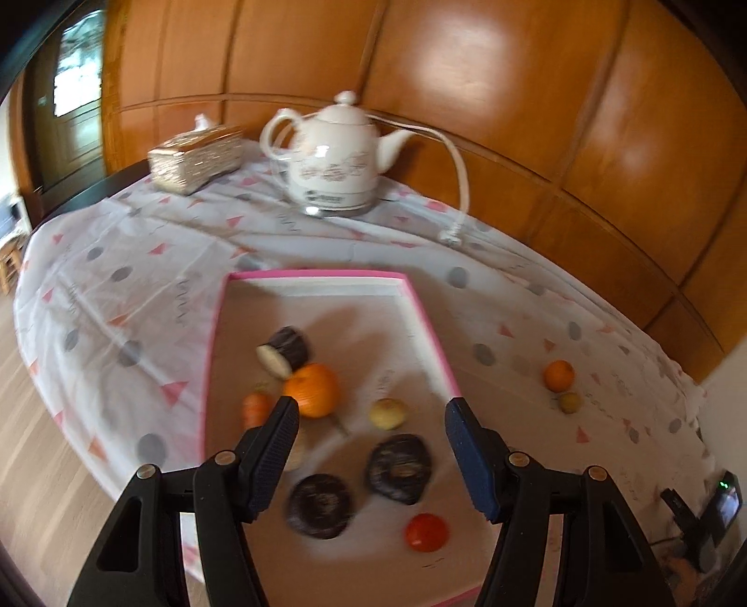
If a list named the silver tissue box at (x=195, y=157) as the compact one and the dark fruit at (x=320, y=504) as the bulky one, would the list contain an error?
yes
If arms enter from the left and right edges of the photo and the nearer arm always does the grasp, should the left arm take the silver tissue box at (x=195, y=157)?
yes
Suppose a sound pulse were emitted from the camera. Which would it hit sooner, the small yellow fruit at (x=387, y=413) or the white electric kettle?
the small yellow fruit
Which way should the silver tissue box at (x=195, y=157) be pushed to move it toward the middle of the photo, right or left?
right
